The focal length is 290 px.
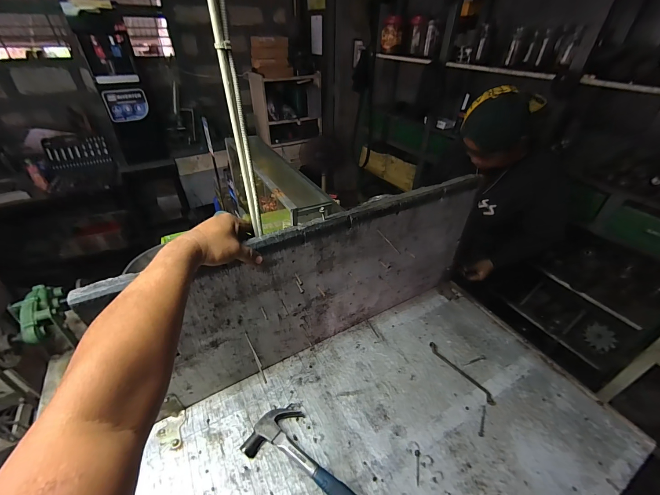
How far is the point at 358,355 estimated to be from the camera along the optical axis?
793 millimetres

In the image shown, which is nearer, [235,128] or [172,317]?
[172,317]

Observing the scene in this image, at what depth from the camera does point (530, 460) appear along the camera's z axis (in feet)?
2.02

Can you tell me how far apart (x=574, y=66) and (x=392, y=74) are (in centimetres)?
125.9

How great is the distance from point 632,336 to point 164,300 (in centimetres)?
180.0

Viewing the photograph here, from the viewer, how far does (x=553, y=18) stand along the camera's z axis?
1.14 meters

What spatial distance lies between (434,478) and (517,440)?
0.714ft

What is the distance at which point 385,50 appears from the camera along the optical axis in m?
1.74

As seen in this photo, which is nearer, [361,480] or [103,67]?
[361,480]

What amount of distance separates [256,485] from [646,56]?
1.58 metres

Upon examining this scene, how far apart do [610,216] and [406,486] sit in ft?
3.88

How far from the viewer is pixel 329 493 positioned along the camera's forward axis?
545mm

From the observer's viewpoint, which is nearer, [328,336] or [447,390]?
[447,390]

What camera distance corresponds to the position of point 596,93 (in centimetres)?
111.5

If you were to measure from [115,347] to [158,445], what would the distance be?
0.49 meters

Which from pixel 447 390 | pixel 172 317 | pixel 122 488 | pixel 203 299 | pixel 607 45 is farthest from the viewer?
pixel 607 45

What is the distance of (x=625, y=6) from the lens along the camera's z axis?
0.93 meters

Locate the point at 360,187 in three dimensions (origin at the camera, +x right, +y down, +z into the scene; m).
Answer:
(0.254, -0.497, 2.385)

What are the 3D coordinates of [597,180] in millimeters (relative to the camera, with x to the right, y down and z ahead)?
(999, -249, 1081)

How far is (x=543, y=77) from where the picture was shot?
1090 mm

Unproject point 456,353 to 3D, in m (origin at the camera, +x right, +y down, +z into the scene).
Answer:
(0.351, 0.294, 0.803)

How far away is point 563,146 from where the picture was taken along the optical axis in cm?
122.3

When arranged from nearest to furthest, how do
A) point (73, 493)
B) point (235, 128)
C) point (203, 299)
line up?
point (73, 493) < point (235, 128) < point (203, 299)
